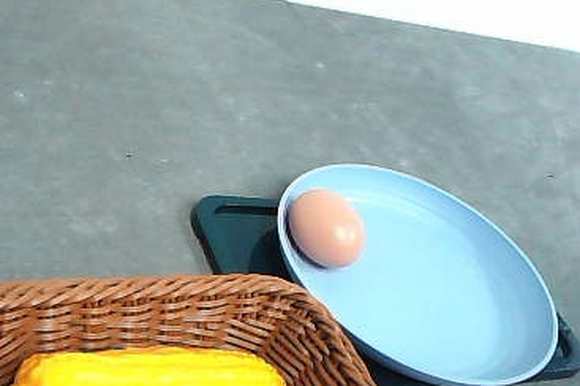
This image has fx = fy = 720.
Input: To bring the plate at pixel x=444, y=301 to the middle of the view, should the viewport pan right or left?
Output: right
Input: With the gripper at the image centre, which of its sides is less likely to bump the plate at pixel x=444, y=301, left or right?
Output: left
